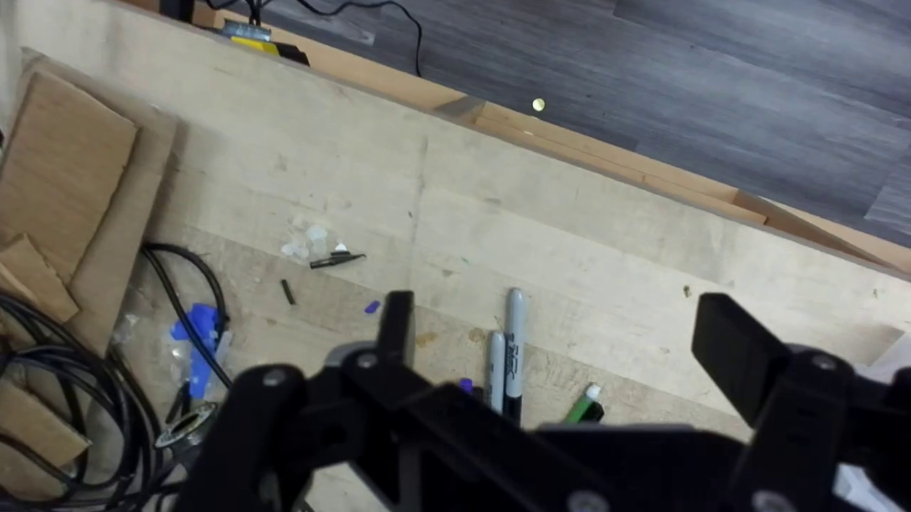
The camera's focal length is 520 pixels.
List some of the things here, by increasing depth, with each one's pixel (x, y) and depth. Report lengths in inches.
brown cardboard piece: [66, 154], 13.9 in
gray marker: [514, 332], 15.1 in
brown cardboard piece: [25, 273], 15.1 in
gray marker: [497, 344], 15.3 in
green marker: [591, 394], 15.6 in
black cable: [148, 250], 15.7 in
blue tape: [203, 318], 16.2 in
black cable: [107, 380], 16.3 in
brown cardboard piece: [23, 418], 16.6 in
black cable: [181, 406], 17.6 in
brown cardboard piece: [779, 218], 36.9 in

